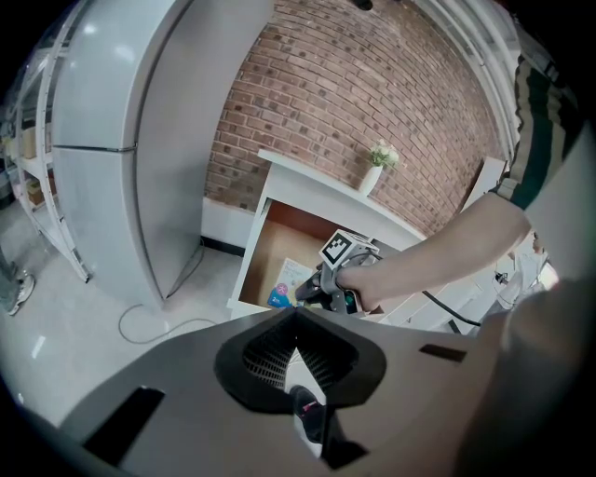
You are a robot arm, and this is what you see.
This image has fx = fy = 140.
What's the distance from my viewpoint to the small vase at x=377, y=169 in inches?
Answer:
~28 inches.
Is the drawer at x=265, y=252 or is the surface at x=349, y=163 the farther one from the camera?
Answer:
The surface at x=349, y=163.
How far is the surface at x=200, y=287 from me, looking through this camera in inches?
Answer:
~28 inches.
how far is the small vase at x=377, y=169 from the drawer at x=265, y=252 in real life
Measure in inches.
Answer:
~31 inches.
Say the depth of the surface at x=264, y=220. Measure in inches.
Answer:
~13 inches.
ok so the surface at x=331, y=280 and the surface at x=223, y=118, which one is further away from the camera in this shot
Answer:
The surface at x=223, y=118.
